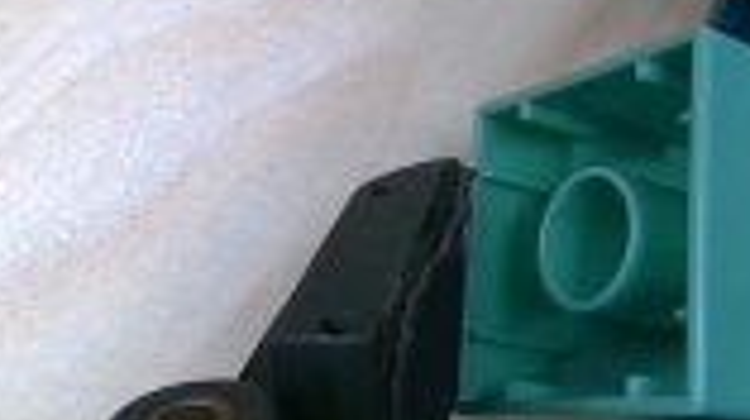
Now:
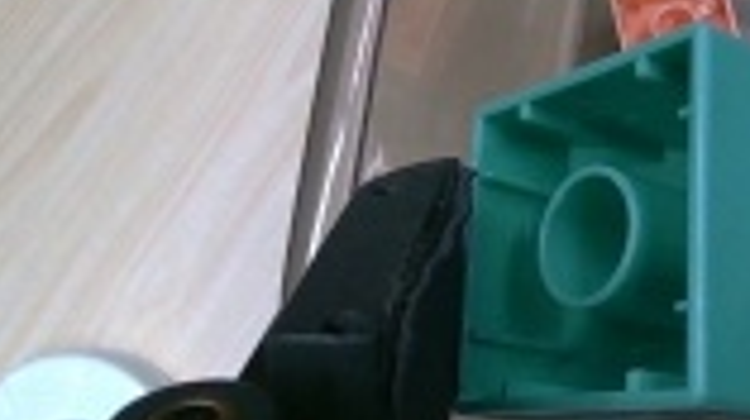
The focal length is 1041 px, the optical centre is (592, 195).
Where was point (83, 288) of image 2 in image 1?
out of view
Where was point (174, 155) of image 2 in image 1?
out of view
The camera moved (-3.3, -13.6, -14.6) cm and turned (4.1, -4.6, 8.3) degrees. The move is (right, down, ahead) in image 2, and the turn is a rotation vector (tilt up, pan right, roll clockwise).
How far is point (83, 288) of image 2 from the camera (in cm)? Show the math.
In image 1: out of view, so can't triangulate
Depth by eye ≈ 31.6 cm
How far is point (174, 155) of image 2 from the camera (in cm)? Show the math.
In image 1: out of view, so can't triangulate
Depth by eye ≈ 32.3 cm
